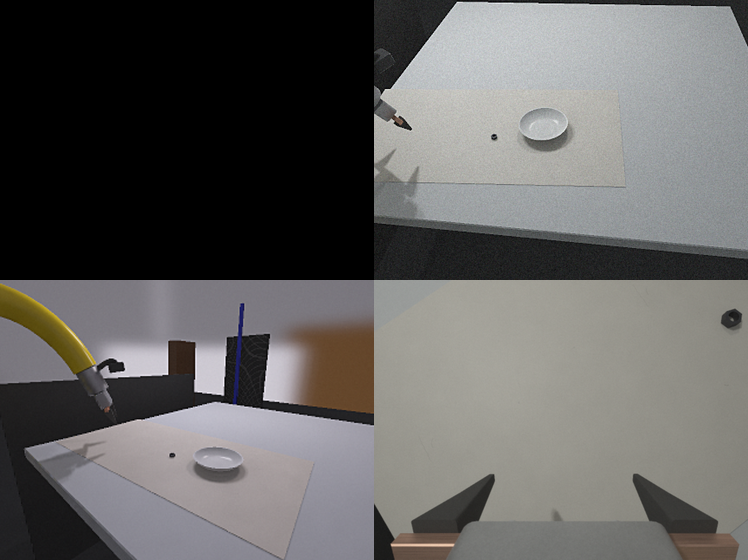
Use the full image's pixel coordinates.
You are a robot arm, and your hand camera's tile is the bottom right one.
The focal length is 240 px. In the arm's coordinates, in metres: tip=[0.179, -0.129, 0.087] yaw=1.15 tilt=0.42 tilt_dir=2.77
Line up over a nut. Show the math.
Nut: at (734, 315)
Going straight down, the gripper lands at: (565, 469)
Offset right in the picture ≈ 0.147 m
Offset up in the picture ≈ 0.129 m
Picture right, in the arm's axes = (cos(yaw), sin(yaw)) = (cos(1.15), sin(1.15)) = (0.408, 0.913)
Picture up, in the arm's axes = (-sin(yaw), cos(yaw)) = (-0.913, 0.408)
Move = offset right × picture right + offset up × picture up = 0.147 × (0.408, 0.913) + 0.129 × (-0.913, 0.408) = (-0.058, 0.187) m
Goal = tip + move = (0.179, -0.129) + (-0.058, 0.187) = (0.121, 0.058) m
Length of the move = √((-0.058)² + 0.187²) = 0.196 m
Lined up already (within 0.02 m)? 0.196 ≥ 0.02, so no
